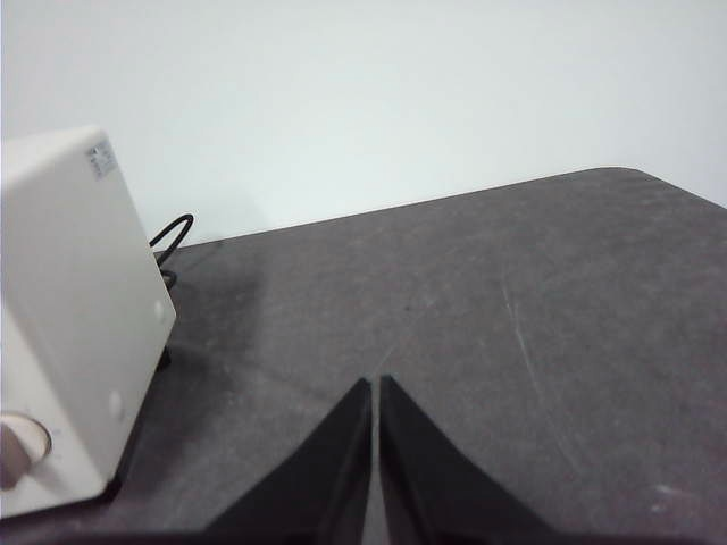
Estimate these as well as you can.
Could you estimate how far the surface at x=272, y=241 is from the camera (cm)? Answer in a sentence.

The range from the camera to the surface at x=272, y=241 is 68.9 cm.

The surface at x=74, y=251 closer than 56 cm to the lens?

Yes.

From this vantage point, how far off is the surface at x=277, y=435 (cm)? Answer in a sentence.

The surface at x=277, y=435 has a depth from the camera of 35.3 cm.

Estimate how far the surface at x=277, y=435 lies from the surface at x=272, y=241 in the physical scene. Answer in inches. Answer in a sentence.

The straight-line distance between the surface at x=272, y=241 and the surface at x=277, y=435 is 14.8 in.

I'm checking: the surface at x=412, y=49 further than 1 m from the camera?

No.

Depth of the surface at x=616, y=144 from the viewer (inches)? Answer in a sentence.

The distance from the camera to the surface at x=616, y=144 is 28.6 in.

